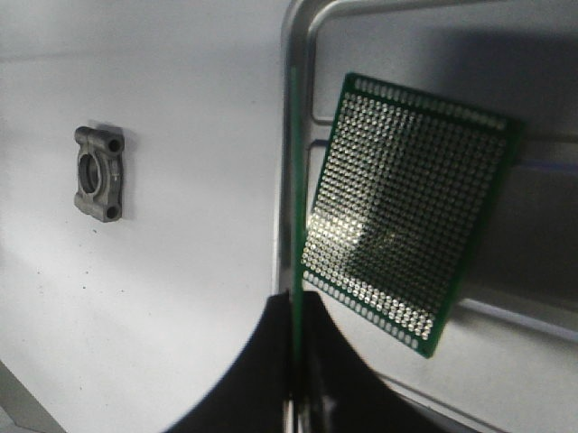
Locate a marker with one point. Not in frame
